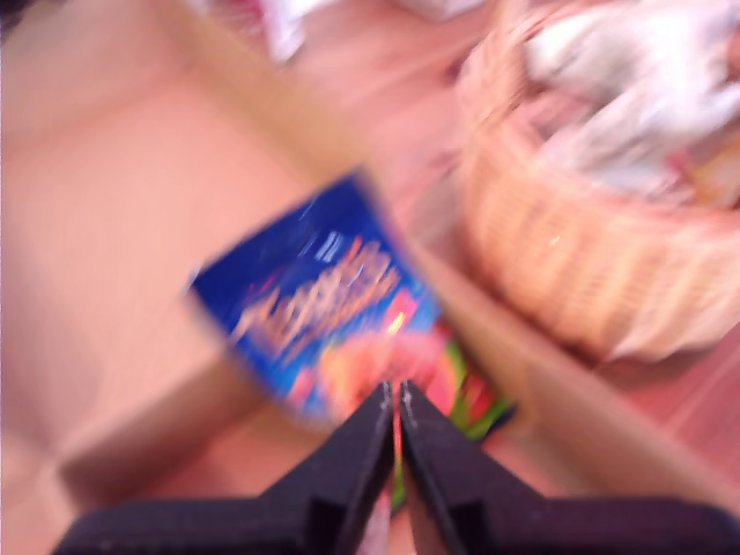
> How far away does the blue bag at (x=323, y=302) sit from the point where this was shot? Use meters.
Around 0.258 m.
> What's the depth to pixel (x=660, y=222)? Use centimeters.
Around 22.9 cm.
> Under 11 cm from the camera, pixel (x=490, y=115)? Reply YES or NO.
NO.
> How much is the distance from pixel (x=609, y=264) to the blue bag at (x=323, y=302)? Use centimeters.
Around 13.6 cm.
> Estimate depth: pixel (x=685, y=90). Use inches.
Around 10.8 in.
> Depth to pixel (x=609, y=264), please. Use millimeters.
Around 243 mm.
